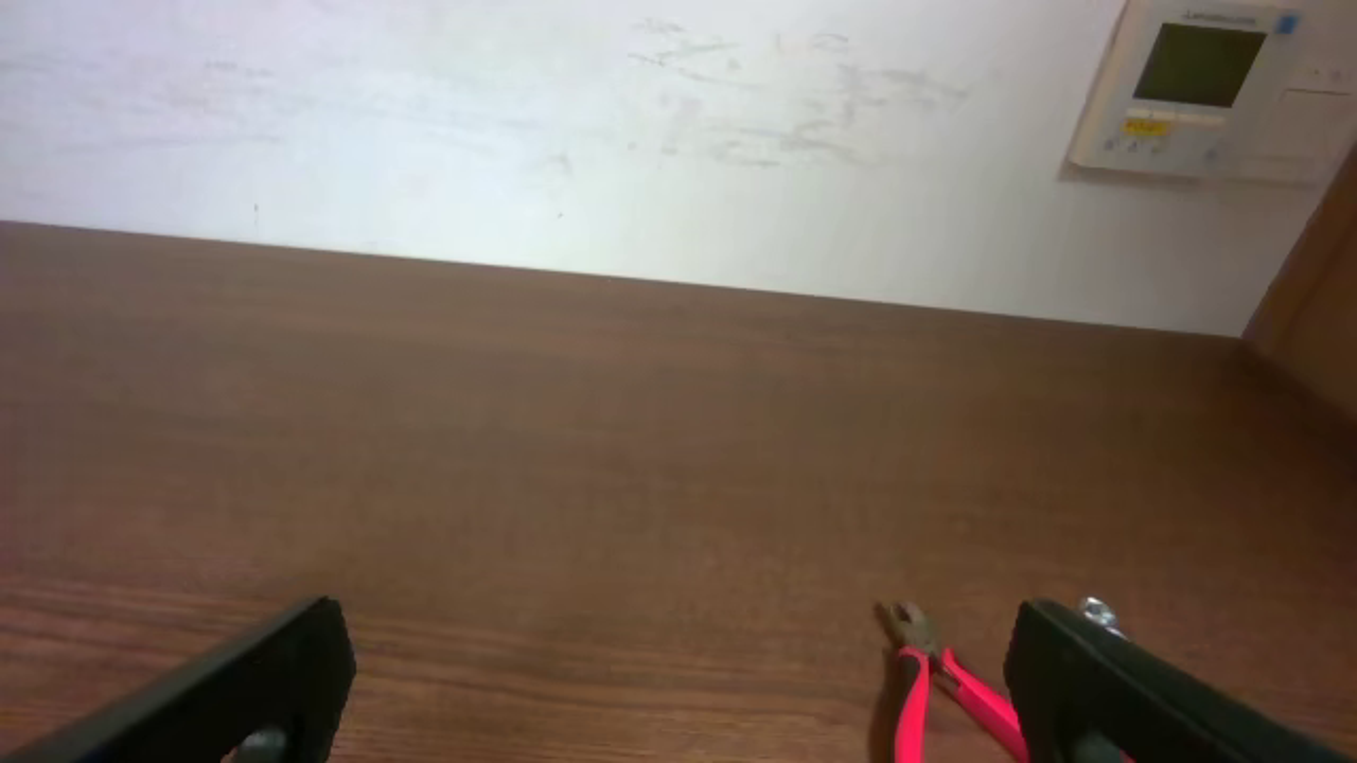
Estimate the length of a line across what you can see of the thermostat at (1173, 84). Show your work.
Real size: about 14.2 cm
Edge pixels: (1100, 77), (1279, 94)
Apparent size = sqrt((1279 - 1100)^2 + (94 - 77)^2) = 180 px
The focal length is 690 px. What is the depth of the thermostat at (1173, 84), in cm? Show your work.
Depth = focal length * real size / apparent size = 690 * 14.2 / 180 = 54.4 cm
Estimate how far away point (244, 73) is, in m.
0.54
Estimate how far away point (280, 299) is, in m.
0.53
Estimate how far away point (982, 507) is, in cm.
39.6
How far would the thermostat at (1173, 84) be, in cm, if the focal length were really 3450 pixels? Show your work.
Depth = focal length * real size / apparent size = 3450 * 14.2 / 180 = 272.2 cm
